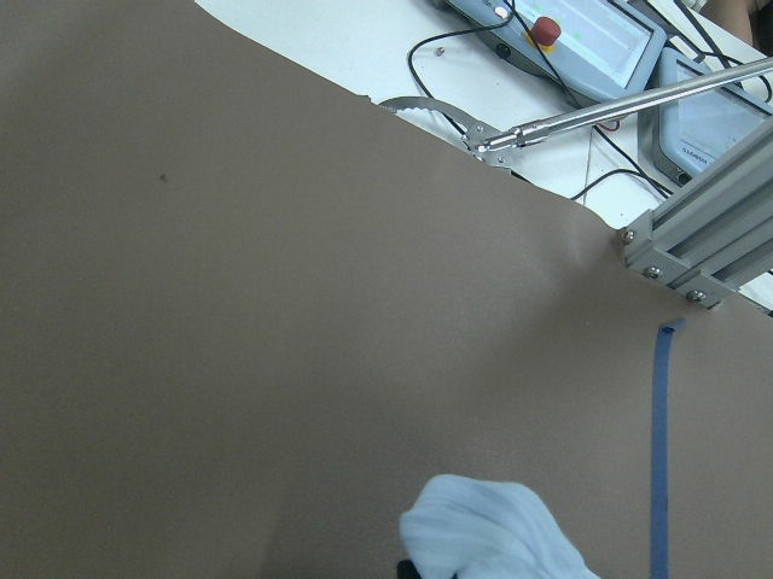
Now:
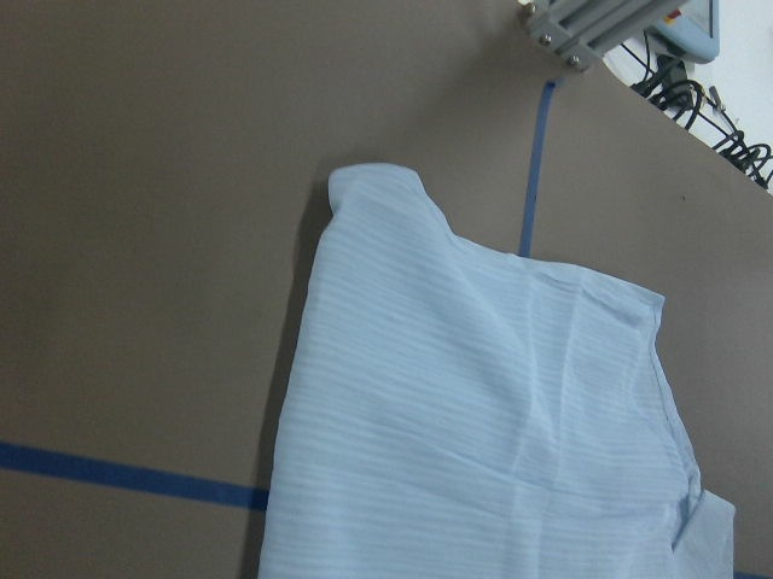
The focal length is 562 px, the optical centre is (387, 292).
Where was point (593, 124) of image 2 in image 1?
[738, 378]
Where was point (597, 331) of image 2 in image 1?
out of view
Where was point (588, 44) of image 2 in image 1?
[714, 275]
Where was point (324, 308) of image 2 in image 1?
out of view
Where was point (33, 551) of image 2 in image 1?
out of view
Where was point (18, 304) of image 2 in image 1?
out of view
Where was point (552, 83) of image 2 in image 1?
[669, 328]
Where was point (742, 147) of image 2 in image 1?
out of view
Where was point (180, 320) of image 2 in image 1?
out of view
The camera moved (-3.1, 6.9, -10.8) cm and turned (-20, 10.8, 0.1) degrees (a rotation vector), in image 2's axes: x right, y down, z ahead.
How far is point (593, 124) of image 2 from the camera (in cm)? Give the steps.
Same point in image 1: (738, 378)
Lens distortion: small
With the camera's turn undone = (738, 378) rotated by (20, -10.8, -0.1) degrees = (606, 180)
Disparity in y = 180 - 124 = 56 px
Pixels from centre = 180 - 292 = -112 px
Depth = (focal length * move down - pixels from centre * move ahead) / disparity = (562 * 6.9 - (-112) * (-10.8)) / 56 = (3877.8 - 1209.6) / 56 = 2668.2 / 56 = 47.6 cm
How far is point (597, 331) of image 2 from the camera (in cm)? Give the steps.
Same point in image 1: out of view, so can't triangulate
Depth ≈ 41.6 cm
